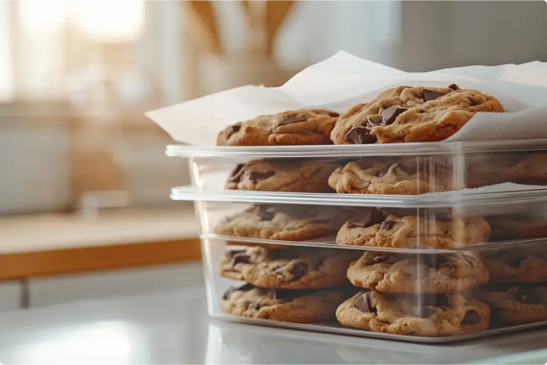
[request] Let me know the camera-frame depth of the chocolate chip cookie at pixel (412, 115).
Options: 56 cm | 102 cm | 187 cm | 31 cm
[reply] 56 cm
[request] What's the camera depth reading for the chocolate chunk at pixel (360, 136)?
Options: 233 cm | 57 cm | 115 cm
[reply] 57 cm
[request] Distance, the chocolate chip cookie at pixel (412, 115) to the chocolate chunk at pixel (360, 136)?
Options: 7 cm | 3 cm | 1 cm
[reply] 3 cm
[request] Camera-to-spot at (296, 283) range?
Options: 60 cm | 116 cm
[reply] 60 cm
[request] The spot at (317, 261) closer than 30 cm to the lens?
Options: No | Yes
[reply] No
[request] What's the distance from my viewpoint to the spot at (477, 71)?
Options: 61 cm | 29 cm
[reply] 61 cm
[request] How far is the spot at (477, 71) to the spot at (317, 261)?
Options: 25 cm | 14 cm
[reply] 14 cm
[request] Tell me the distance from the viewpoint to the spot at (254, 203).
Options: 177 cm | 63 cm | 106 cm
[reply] 63 cm
